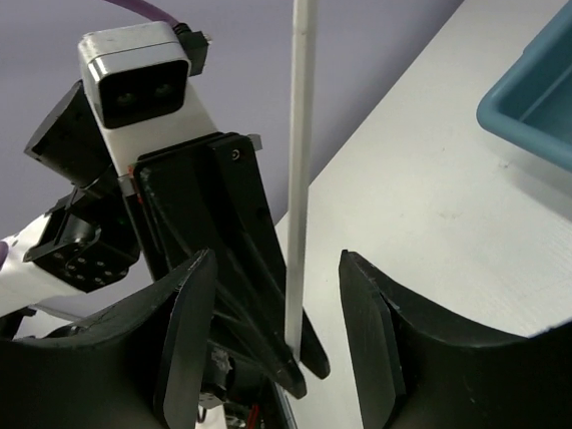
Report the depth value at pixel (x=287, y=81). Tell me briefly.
67.6 cm from the camera.
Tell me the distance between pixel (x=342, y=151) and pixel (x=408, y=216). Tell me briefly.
About 22.2 cm, straight-line.
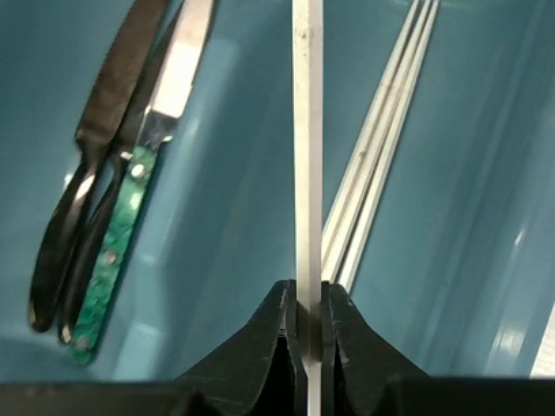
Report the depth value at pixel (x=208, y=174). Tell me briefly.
21.6 cm from the camera.
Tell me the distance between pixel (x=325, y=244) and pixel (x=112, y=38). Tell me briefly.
About 15.9 cm, straight-line.
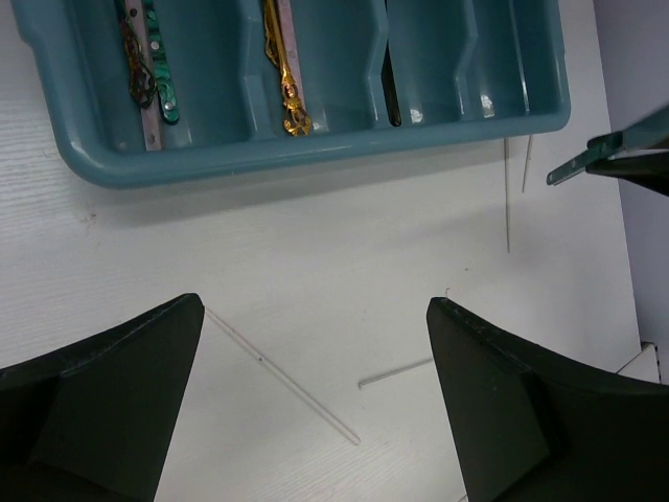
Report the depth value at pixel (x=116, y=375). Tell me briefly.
9.1 cm from the camera.
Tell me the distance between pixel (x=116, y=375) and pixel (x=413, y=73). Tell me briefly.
About 45.0 cm, straight-line.
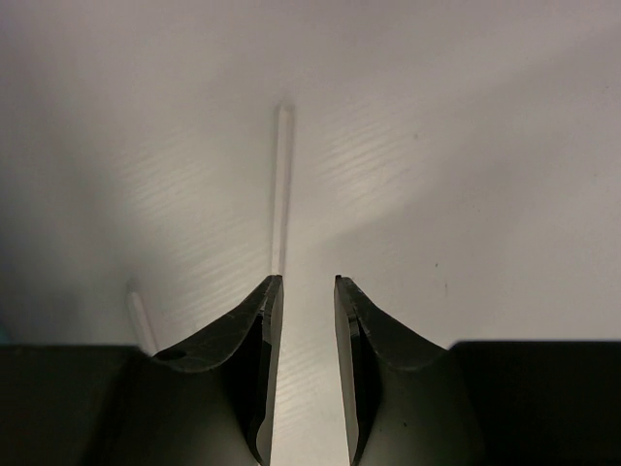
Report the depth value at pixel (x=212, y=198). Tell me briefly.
19.4 cm from the camera.
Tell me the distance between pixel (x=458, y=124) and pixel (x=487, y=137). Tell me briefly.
About 1.7 cm, straight-line.
